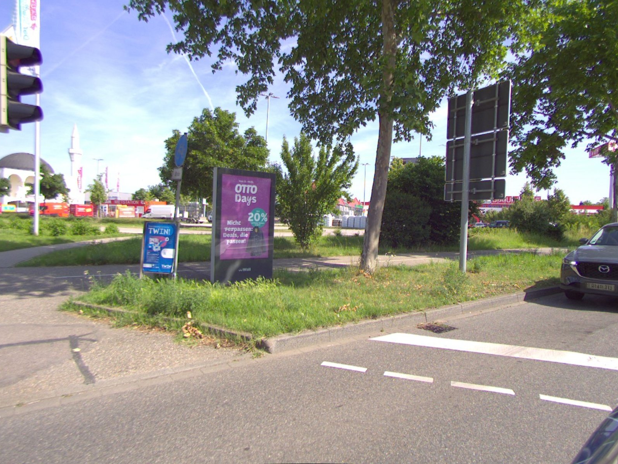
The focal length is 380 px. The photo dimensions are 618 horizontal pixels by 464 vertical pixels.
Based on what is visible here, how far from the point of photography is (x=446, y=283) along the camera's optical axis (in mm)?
7824

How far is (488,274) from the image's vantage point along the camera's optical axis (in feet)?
34.0

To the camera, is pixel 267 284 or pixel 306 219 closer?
pixel 267 284

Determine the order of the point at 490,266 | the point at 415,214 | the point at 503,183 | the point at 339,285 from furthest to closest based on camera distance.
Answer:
the point at 415,214
the point at 490,266
the point at 503,183
the point at 339,285

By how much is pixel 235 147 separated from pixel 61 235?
942cm

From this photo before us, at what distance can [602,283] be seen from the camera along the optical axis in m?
7.10

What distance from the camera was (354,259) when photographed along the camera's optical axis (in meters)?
8.25

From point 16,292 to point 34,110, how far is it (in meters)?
4.58

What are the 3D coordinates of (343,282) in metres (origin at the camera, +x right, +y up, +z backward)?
(0.67, -0.95, -7.47)

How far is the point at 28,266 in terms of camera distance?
31.6 ft

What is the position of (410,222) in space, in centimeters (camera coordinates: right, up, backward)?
(512, 49, -1931)

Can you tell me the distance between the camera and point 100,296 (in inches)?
241

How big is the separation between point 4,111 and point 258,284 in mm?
4271

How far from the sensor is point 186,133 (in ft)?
24.2

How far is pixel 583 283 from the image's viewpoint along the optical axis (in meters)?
7.46

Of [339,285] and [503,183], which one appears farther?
[503,183]

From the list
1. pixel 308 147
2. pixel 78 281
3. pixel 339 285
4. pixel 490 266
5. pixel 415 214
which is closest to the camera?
pixel 339 285

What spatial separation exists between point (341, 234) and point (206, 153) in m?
9.78

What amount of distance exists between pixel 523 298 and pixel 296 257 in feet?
25.7

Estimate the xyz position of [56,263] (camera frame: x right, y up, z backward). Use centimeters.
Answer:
(-650, -78, -993)

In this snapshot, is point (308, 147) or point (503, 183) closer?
point (503, 183)

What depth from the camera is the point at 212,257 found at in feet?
25.9

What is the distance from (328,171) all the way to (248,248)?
792cm
